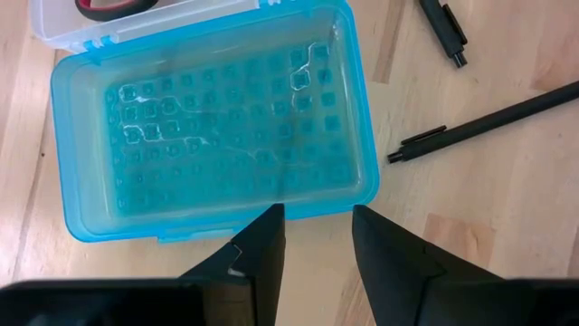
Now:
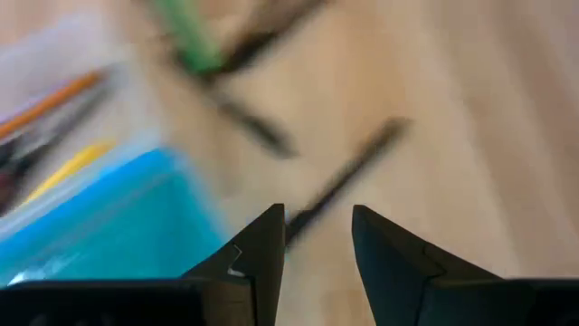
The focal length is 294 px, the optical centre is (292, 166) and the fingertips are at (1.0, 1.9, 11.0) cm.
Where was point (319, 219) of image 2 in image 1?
[464, 145]
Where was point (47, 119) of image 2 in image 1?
out of view
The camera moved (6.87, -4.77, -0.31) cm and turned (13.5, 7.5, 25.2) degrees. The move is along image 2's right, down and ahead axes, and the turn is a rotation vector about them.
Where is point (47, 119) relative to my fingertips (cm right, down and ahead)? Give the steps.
In image 1: out of view, so can't triangulate
Depth ≈ 23.9 cm
Right of the camera ≈ -20.2 cm
Down from the camera ≈ -3.9 cm
Offset = (right, down, depth) - fingertips = (-20.2, -3.9, 23.9) - (1.0, 1.9, 11.0) = (-21.2, -5.8, 12.9) cm
Between the fingers? no
